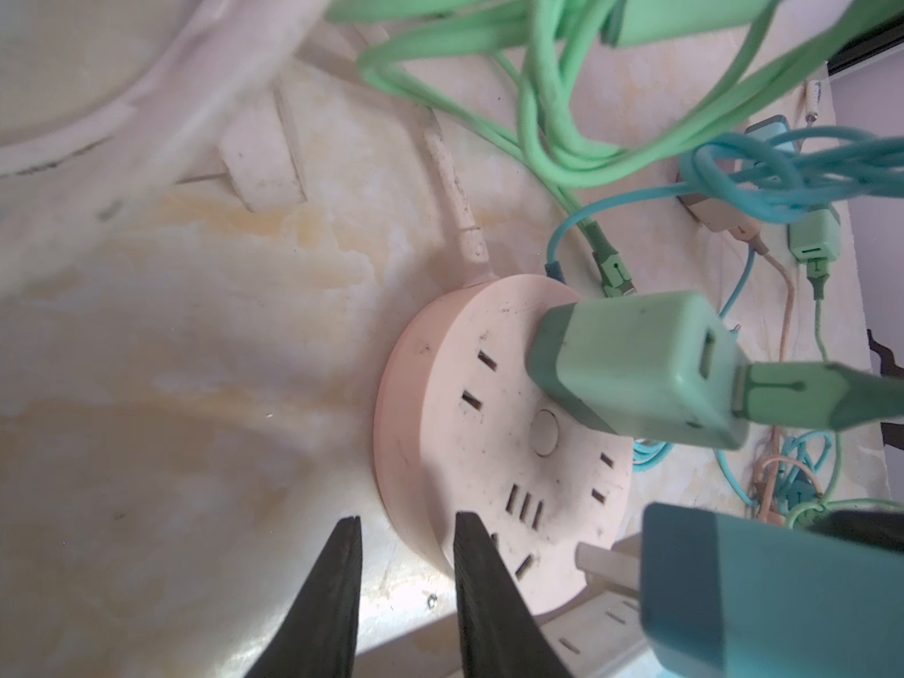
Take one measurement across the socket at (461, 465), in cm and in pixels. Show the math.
Actual size ≈ 7.3 cm
Edges: (381, 495), (579, 423)
Size in pixels = sqrt((579 - 381)^2 + (495 - 423)^2) = 211 px
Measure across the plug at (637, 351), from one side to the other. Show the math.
Actual size ≈ 4.2 cm
Edges: (637, 295), (637, 438)
Size in pixels = 438 - 295 = 143 px
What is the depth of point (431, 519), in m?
0.100
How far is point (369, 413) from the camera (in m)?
0.125
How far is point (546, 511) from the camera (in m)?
0.122
